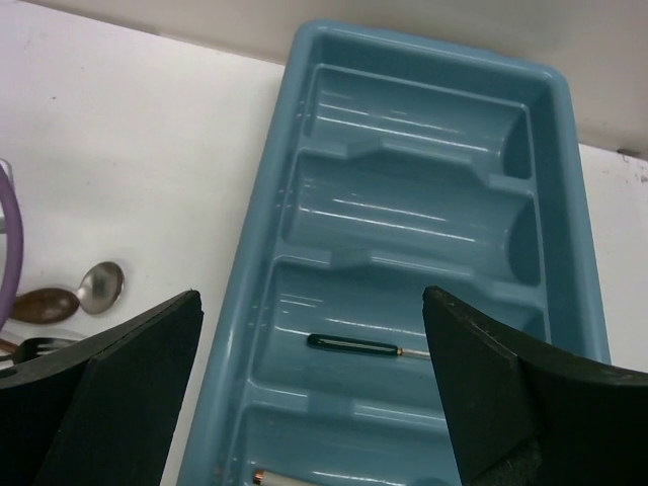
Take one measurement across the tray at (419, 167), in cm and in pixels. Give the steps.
Actual span ≈ 29.4 cm
Edge pixels: (239, 244), (605, 337)
Apparent span = √((605 - 239)² + (337 - 244)²) = 378 px
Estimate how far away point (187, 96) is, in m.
0.478
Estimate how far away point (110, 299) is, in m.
0.360
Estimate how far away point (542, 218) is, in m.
0.390
